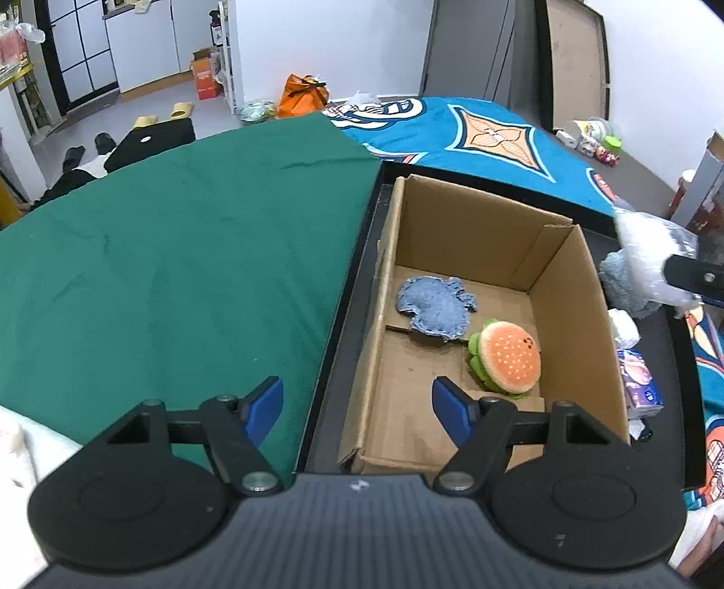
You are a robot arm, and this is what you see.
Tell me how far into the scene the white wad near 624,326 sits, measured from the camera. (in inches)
9 inches
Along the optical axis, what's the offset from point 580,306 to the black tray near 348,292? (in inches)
3 inches
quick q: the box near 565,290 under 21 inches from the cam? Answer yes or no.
yes
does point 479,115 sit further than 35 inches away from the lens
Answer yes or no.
no
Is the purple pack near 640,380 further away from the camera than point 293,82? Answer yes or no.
no
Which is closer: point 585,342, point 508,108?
point 585,342
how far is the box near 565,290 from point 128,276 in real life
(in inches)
15 inches
